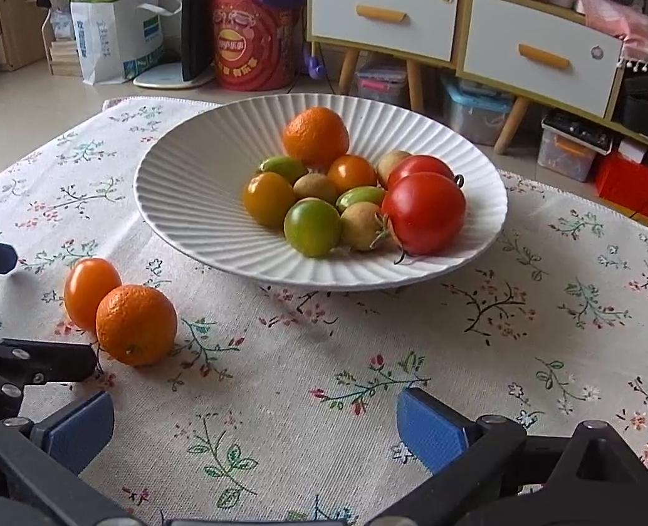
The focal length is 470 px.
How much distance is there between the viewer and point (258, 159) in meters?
0.301

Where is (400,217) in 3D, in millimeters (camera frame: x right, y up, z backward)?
(35, 20, -207)

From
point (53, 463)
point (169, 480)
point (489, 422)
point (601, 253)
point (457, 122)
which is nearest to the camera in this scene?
point (53, 463)

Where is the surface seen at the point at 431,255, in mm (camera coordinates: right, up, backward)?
(50, 4, -214)

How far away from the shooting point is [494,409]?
0.618ft

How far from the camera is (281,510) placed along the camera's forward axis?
151 mm

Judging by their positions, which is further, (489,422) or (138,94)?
(138,94)

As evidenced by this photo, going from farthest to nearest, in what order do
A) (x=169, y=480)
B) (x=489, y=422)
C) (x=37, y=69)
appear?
(x=37, y=69) > (x=169, y=480) > (x=489, y=422)

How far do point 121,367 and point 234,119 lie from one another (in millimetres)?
191

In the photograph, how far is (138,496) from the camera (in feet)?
0.489

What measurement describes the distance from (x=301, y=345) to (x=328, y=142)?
5.14 inches

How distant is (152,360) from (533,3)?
1.034 m

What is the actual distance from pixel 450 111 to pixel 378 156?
3.121 ft

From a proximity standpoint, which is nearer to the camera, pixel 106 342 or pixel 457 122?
pixel 106 342

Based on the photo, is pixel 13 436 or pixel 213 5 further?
pixel 213 5

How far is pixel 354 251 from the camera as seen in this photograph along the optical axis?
0.236 meters

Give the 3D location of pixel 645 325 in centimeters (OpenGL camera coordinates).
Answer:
(20.2, -3.5, -23.8)

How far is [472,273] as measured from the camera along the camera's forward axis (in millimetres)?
254

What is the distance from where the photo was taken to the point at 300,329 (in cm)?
21.6

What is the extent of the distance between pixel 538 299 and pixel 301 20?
128.6 centimetres

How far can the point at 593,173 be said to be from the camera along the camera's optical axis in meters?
1.053

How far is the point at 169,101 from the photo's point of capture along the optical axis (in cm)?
42.6

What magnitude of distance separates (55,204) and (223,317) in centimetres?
17.1
